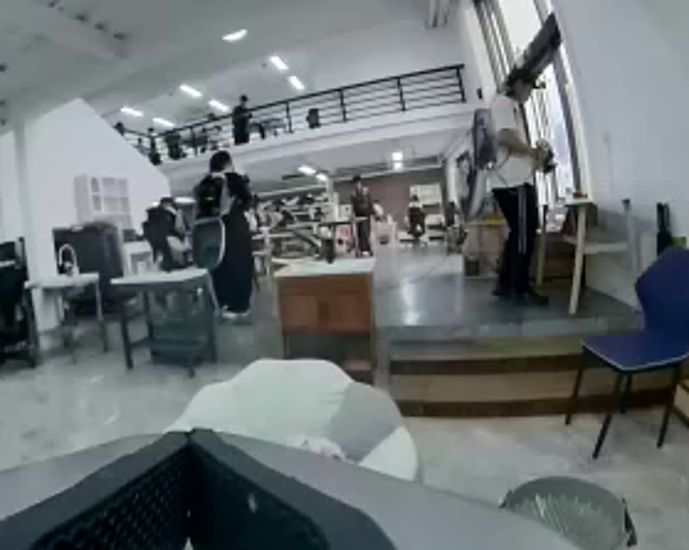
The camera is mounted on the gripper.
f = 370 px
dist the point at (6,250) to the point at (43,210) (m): 1.11
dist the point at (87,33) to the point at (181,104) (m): 3.56
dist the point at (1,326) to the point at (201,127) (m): 4.48
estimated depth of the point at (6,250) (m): 2.16
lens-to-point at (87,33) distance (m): 1.98
